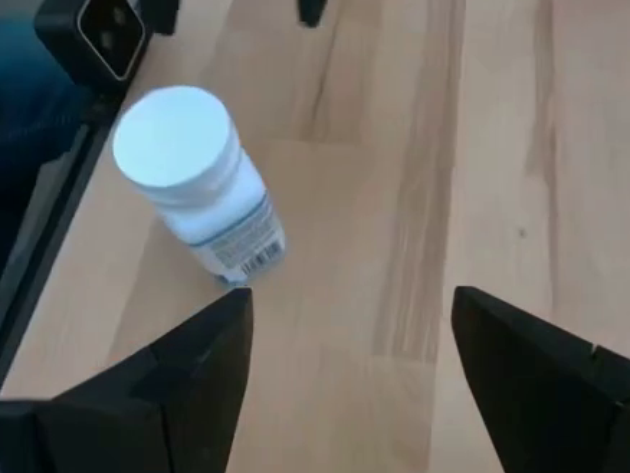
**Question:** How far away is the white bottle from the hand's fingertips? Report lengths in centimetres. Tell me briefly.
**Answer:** The Euclidean distance from the gripper fingertips to the white bottle is 7.2 centimetres.

